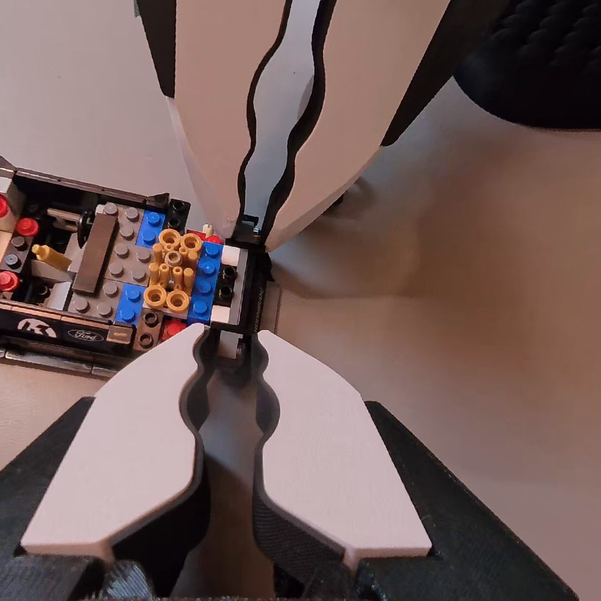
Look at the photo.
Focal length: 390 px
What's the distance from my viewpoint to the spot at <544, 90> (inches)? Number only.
10.0
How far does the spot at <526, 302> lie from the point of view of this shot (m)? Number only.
0.207
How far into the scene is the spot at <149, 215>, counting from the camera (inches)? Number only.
5.9
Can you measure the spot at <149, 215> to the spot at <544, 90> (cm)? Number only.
22.4
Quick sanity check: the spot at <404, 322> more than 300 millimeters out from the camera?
no
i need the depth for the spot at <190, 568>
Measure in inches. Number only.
4.7
